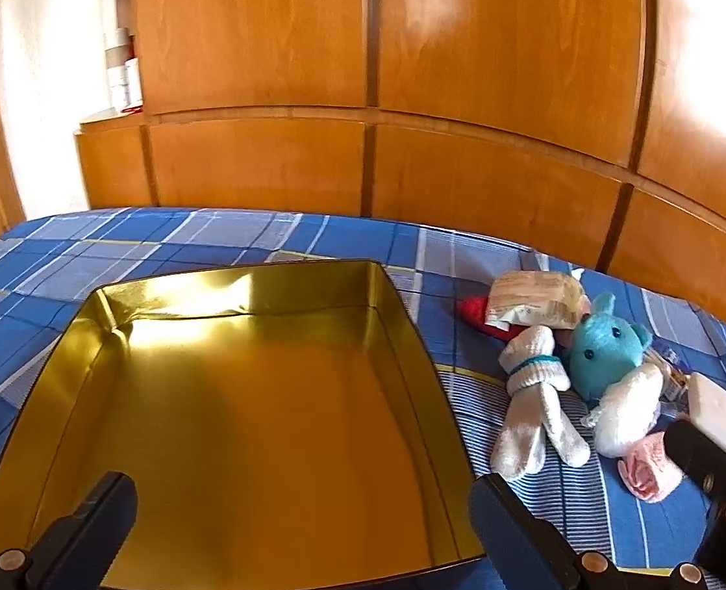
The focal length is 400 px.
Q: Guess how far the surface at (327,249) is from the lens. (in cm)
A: 48.6
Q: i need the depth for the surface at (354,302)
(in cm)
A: 37.6
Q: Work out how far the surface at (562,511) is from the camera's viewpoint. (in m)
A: 0.215
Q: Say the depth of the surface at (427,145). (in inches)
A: 20.7
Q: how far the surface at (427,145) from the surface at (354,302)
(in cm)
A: 28.1
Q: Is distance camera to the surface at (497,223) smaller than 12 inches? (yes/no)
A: No
